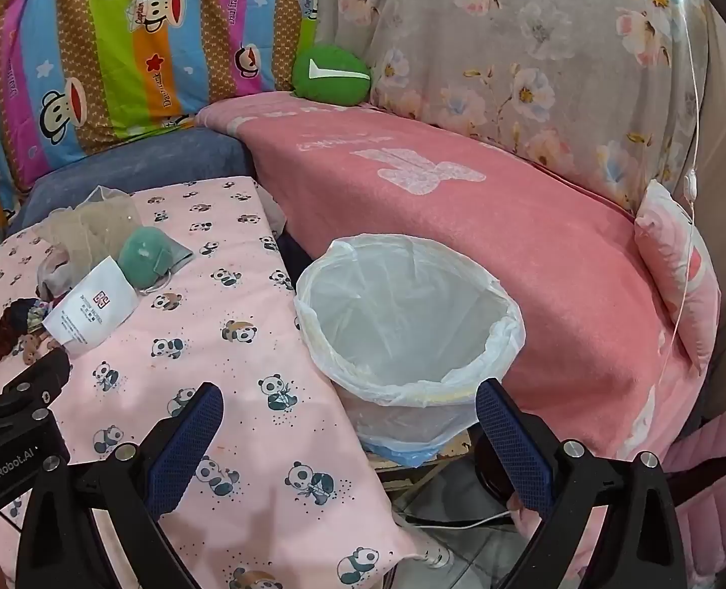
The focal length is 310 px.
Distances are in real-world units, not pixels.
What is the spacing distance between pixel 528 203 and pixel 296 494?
645 mm

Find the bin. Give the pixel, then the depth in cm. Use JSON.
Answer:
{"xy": [407, 322], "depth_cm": 49.6}

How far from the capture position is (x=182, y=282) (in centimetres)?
32.5

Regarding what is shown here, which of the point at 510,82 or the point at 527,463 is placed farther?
the point at 510,82

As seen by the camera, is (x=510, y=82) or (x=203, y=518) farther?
(x=510, y=82)

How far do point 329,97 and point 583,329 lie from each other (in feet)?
4.20

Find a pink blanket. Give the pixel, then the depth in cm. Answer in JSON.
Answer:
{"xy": [500, 222], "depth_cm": 47.8}

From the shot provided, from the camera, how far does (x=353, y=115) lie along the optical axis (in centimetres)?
96.7

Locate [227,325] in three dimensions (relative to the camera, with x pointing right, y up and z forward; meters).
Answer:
(-0.134, -0.031, 0.290)

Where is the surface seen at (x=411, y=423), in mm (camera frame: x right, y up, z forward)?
(47, -124, 279)

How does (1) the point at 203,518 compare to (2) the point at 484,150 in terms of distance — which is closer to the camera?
(1) the point at 203,518

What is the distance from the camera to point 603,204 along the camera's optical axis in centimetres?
70.7

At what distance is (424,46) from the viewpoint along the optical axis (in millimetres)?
872

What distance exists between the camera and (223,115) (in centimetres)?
88.1

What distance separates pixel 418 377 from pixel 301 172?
47.0 centimetres

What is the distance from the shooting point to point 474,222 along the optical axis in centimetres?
46.2

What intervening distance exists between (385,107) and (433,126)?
0.28 m

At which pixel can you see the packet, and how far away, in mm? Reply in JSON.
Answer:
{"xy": [92, 312], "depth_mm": 233}

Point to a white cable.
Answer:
(464, 527)

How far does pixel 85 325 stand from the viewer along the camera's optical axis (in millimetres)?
223

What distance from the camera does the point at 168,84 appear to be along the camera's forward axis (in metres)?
0.76
